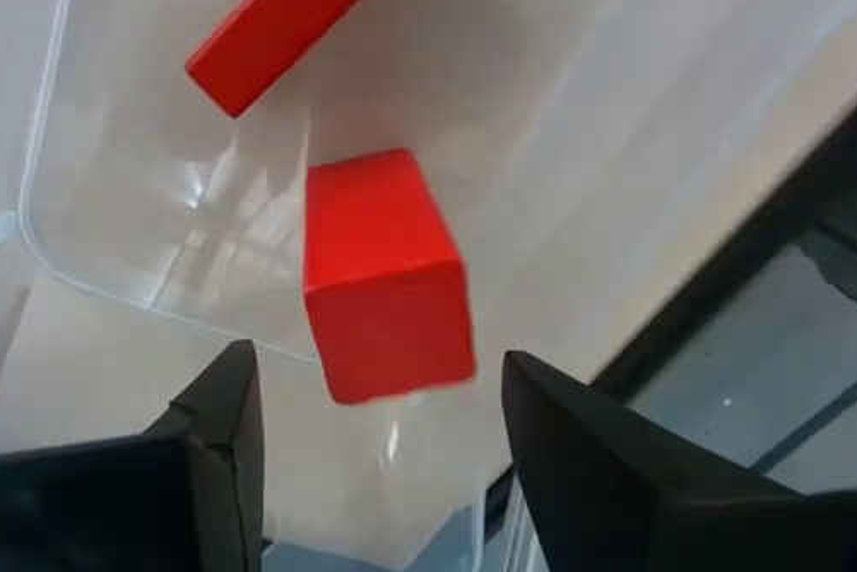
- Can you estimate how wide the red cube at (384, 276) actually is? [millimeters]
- 29mm
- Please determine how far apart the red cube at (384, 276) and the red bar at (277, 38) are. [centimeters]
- 5.4cm
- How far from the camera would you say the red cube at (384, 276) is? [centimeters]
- 10.0cm
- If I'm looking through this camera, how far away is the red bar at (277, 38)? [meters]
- 0.112m
